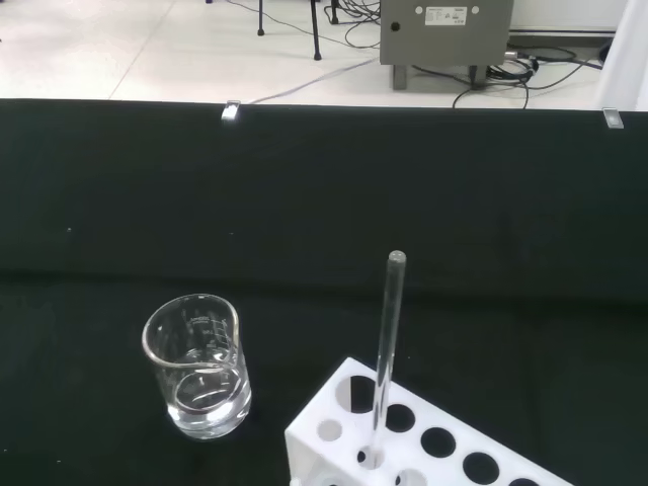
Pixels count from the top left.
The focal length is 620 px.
point (85, 267) distance to camera (inches): 24.8
camera-to-point (95, 94) distance (inches): 93.6
point (95, 94) / point (6, 285) distance (inches): 76.8
point (632, 271) distance from viewpoint (inches): 23.7
point (32, 421) range from camera (inches): 19.7
camera range to point (412, 222) (inches): 26.2
